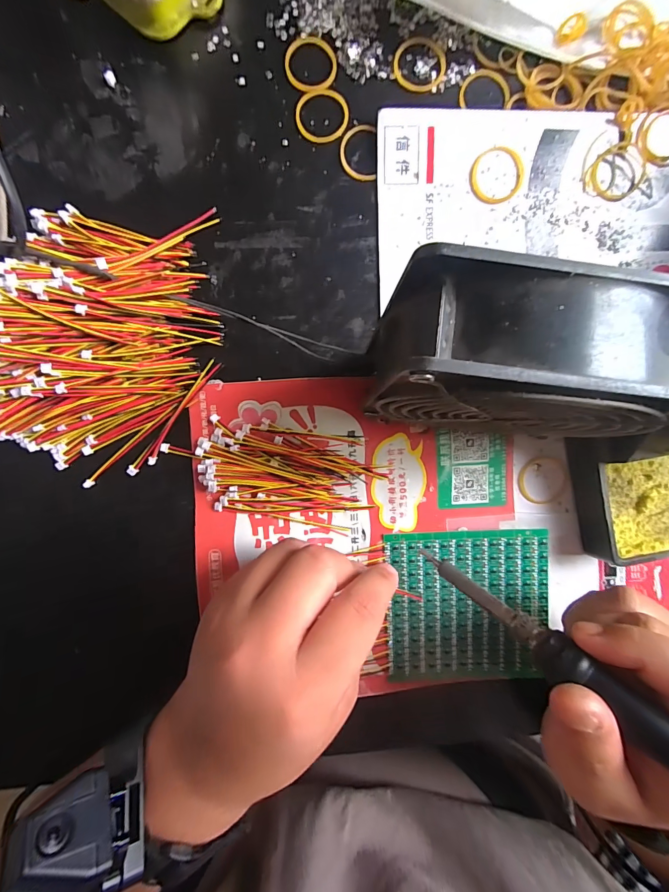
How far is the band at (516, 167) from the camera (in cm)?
22.4
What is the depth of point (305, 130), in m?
0.217
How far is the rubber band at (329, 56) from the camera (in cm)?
21.7
